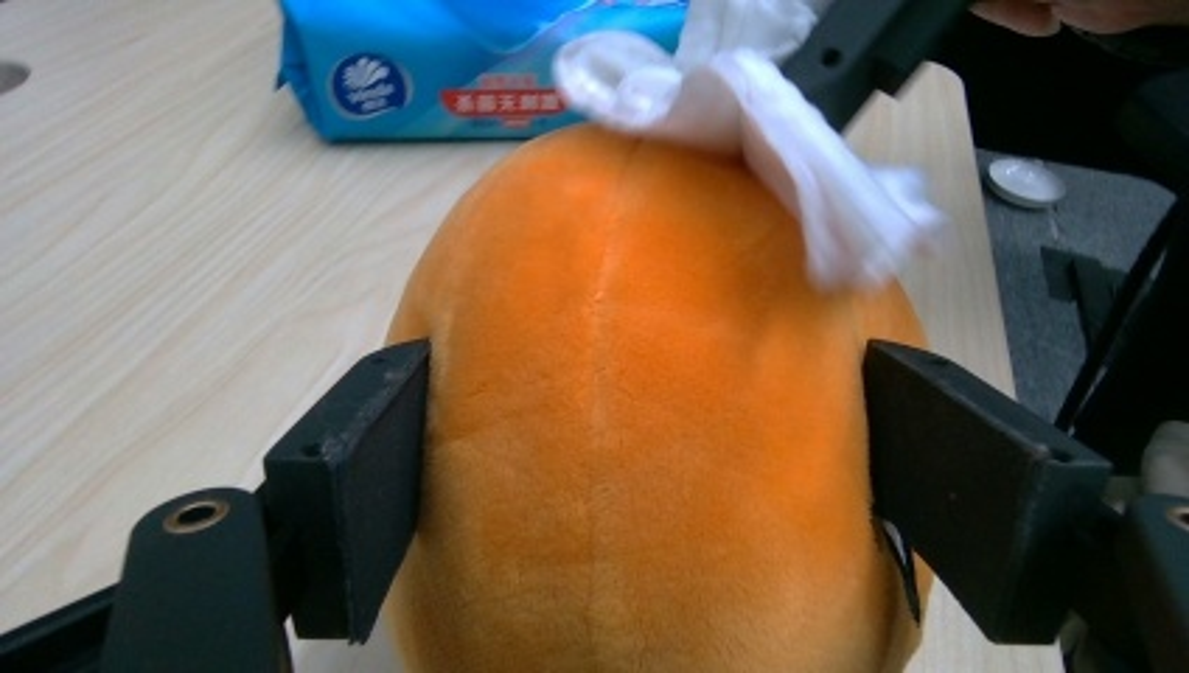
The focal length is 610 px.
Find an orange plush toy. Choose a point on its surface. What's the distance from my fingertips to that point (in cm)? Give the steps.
Where the fingertips would meet: at (646, 377), depth: about 11.4 cm
Orange plush toy: at (632, 422), depth: about 7.3 cm
Forward = object depth - fingertip depth = 7.3 - 11.4 = -4.1 cm
Right of the fingertips: about -0.5 cm
Down from the fingertips: about 0.3 cm
Distance = sqrt(forward^2 + right^2 + down^2) = sqrt((-4.1)^2 + (-0.5)^2 + 0.3^2) = 4.1 cm
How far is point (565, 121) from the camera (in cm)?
29.5
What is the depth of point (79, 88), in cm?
32.3
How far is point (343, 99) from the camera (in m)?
0.275
